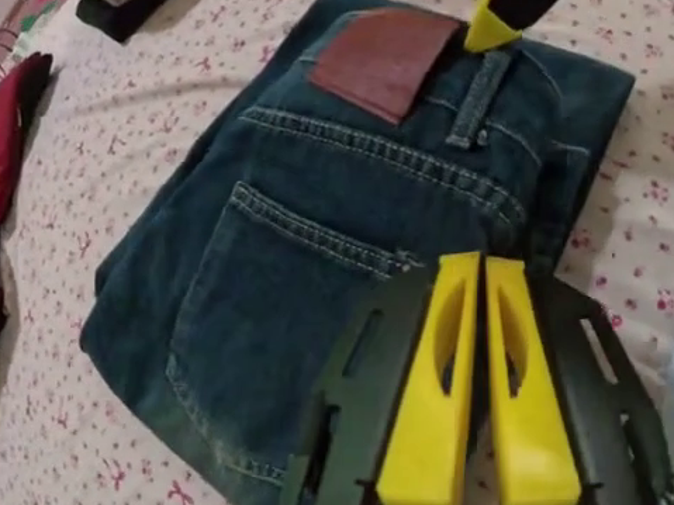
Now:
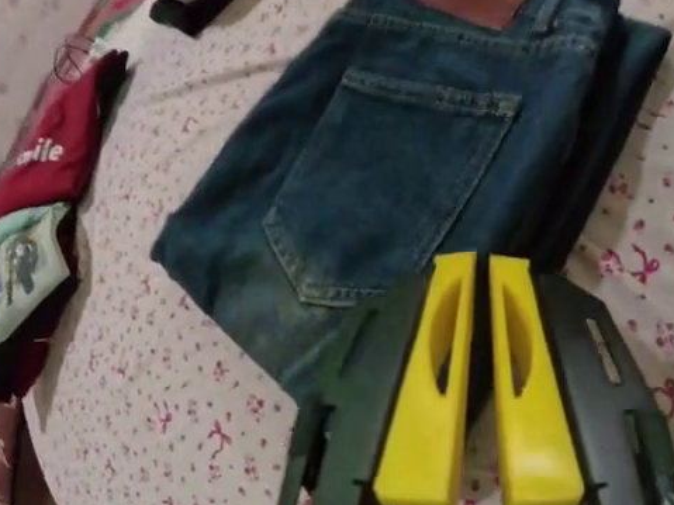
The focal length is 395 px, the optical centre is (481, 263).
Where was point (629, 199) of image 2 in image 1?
[592, 253]
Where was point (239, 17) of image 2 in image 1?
[172, 23]
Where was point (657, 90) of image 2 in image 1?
[620, 138]
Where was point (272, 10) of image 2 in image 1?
[207, 17]
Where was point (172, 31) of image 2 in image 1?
[98, 33]
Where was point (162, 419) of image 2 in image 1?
[114, 477]
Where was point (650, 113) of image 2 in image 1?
[613, 162]
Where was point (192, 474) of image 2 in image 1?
out of view
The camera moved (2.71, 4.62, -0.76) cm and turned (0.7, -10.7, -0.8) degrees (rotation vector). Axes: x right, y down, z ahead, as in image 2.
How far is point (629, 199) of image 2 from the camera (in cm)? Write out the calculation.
Match in image 1: (592, 253)
Lens distortion: too large to triangulate
Depth by eye ≈ 28.2 cm
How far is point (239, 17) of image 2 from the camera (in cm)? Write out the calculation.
Match in image 1: (172, 23)
Lens distortion: too large to triangulate
Depth by eye ≈ 50.5 cm
